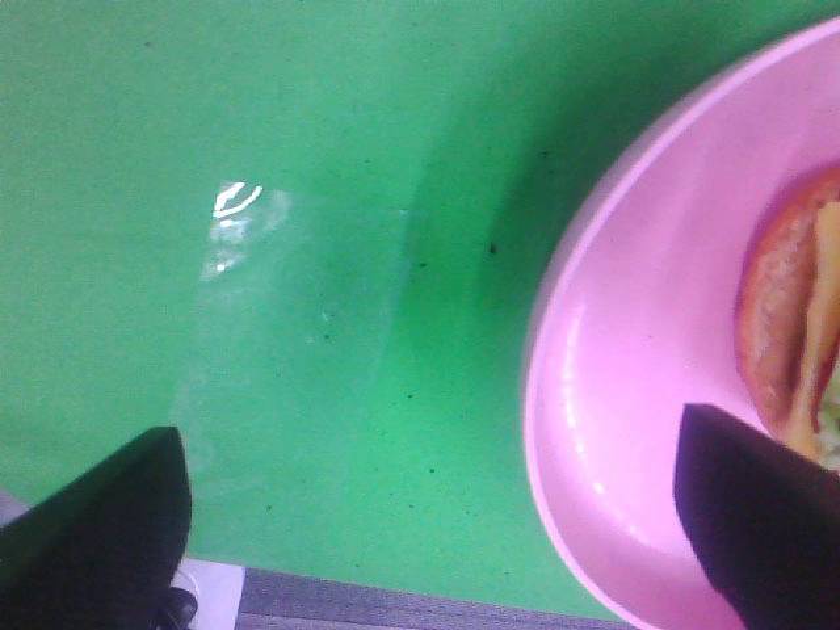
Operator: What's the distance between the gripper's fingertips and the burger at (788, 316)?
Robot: I'd put it at 5.4 inches.
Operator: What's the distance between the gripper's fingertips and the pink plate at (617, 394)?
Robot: I'd put it at 4.4 inches.
